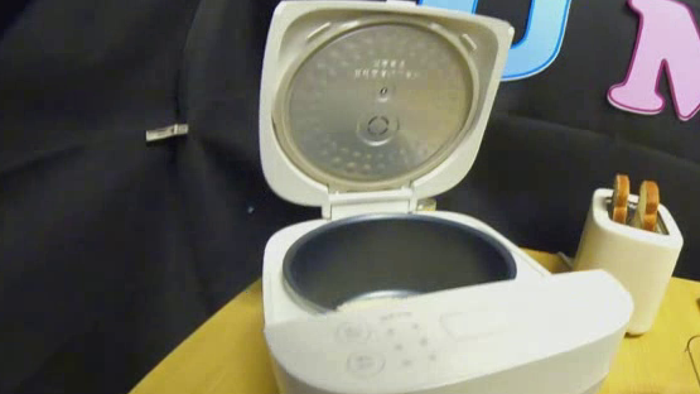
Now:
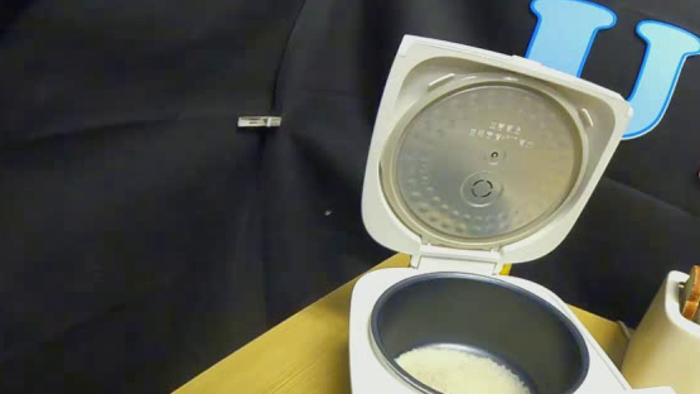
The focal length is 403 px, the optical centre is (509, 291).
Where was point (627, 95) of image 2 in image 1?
[520, 34]
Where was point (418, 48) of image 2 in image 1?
[292, 9]
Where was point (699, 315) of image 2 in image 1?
[630, 219]
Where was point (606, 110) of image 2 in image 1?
[487, 33]
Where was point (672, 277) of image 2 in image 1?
[598, 194]
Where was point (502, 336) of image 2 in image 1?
[428, 271]
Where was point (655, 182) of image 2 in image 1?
[565, 113]
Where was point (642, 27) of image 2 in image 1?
out of view
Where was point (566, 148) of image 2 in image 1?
[455, 74]
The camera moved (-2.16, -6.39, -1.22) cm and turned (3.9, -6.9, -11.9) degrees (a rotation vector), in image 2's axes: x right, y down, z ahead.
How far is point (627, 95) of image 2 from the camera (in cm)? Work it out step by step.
Match in image 1: (520, 34)
Lens distortion: too large to triangulate
Depth ≈ 63.4 cm
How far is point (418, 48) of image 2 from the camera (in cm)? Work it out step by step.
Match in image 1: (292, 9)
Lens distortion: too large to triangulate
Depth ≈ 26.8 cm
